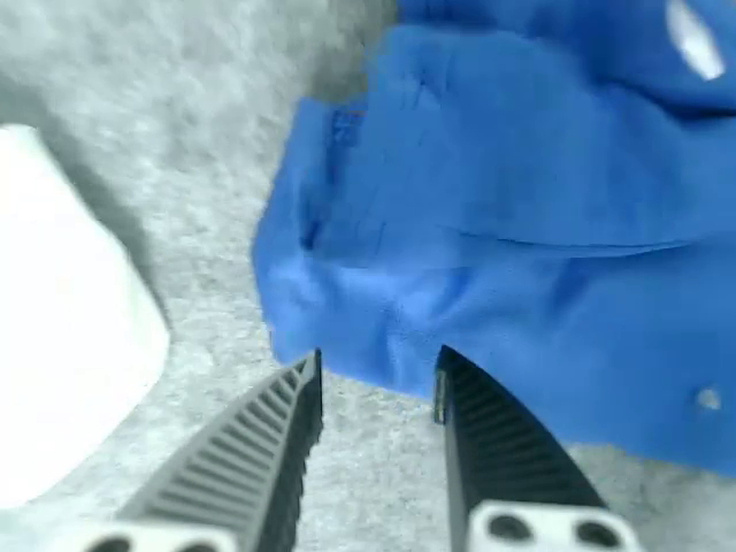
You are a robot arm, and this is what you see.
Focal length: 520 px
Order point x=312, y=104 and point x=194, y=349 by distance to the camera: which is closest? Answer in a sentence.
The nearer to the camera, of point x=312, y=104 and point x=194, y=349, is point x=312, y=104.
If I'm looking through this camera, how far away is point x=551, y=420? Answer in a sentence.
Relative to the camera, point x=551, y=420 sits at a depth of 196 mm.
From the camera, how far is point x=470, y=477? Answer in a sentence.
Seen from the camera, point x=470, y=477 lies at a depth of 86 mm.
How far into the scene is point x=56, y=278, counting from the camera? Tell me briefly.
The z-distance from the camera to point x=56, y=278 is 153 mm.
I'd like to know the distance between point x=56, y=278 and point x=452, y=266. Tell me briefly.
distance from point x=56, y=278 to point x=452, y=266 is roughly 119 mm
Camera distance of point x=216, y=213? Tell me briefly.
Judging by eye, point x=216, y=213 is 163 mm from the camera.
